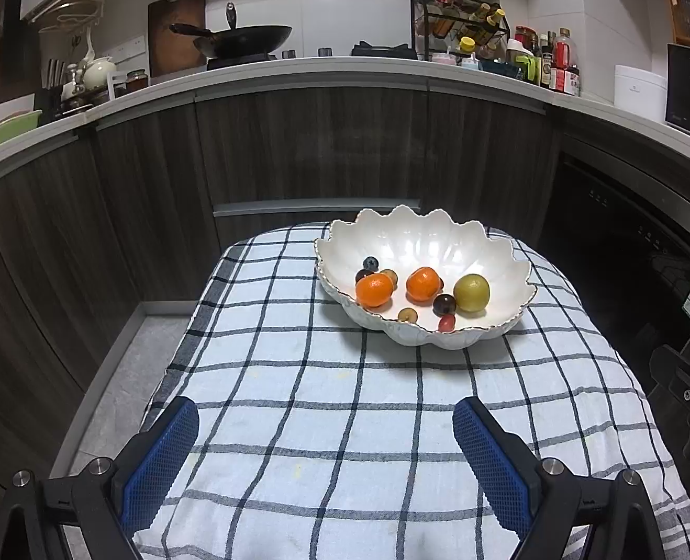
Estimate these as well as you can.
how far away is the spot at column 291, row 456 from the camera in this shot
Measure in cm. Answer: 23.8 cm.
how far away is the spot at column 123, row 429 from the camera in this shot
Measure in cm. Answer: 68.6 cm.
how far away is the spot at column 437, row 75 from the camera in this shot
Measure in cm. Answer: 64.5 cm.
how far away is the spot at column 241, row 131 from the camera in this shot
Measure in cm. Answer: 73.6 cm.
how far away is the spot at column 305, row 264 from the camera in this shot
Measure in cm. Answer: 48.7 cm.
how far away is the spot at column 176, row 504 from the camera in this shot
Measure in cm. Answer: 18.7 cm.
